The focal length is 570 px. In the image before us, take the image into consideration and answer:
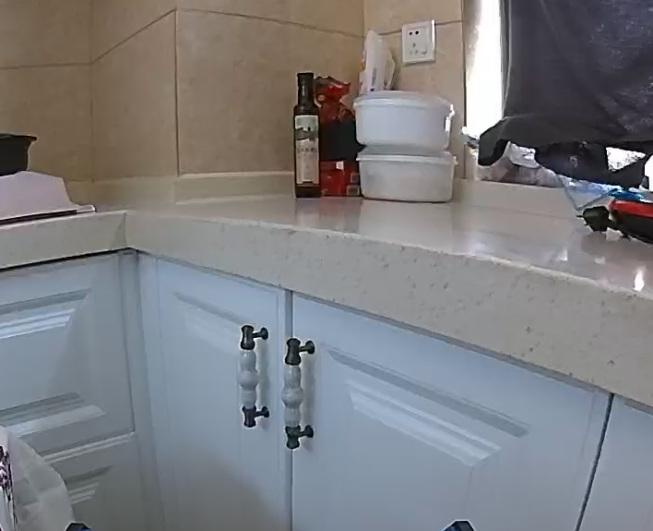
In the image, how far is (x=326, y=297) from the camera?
48.8 centimetres

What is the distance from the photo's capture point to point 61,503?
57.6cm

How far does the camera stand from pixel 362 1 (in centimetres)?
118.6

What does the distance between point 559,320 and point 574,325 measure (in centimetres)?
1.0

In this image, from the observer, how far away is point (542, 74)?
987mm

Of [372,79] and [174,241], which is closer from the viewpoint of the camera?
[174,241]

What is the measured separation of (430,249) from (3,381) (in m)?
0.682

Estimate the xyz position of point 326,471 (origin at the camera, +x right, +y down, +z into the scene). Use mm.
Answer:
(2, 210, 558)

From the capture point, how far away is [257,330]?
0.624 m

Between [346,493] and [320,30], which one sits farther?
[320,30]

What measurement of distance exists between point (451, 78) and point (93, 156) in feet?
2.806

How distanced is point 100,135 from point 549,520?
1.252 meters

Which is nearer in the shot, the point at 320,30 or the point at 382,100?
the point at 382,100

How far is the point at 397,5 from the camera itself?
1.119 metres

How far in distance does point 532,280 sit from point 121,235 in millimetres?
670

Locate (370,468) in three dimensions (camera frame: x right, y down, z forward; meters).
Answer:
(0.043, 0.188, 0.507)

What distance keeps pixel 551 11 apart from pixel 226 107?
63.0 cm

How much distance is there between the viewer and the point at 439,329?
1.295 feet

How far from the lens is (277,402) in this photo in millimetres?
607

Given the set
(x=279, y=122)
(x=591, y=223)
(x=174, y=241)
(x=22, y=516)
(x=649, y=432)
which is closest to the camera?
(x=649, y=432)

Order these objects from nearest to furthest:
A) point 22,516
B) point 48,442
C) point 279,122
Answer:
point 22,516 < point 48,442 < point 279,122

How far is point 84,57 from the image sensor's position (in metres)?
1.274

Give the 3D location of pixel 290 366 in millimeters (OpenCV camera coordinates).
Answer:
(-34, 98, 547)
